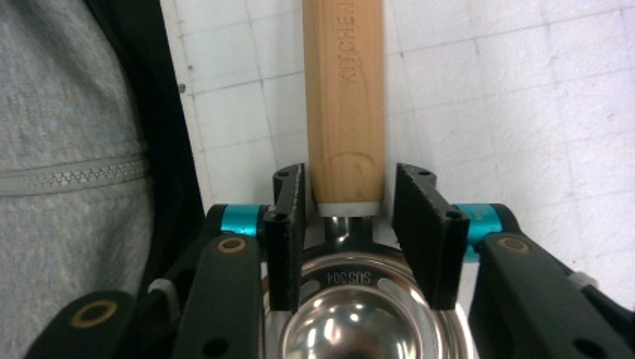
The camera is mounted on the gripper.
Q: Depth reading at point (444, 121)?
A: about 4.3 inches
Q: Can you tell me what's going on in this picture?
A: A black gripper with teal accents is positioned around a shiny metal kitchen item with a wooden handle, on a white surface with faint grid lines, with grey zippered fabric at the left.
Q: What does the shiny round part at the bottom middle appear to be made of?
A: Polished metal
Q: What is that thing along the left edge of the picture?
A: Grey fabric with a zipper
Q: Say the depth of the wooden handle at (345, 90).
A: about 3.5 inches
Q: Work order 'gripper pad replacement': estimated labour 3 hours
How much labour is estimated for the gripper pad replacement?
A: The estimated labour is 3 hours.
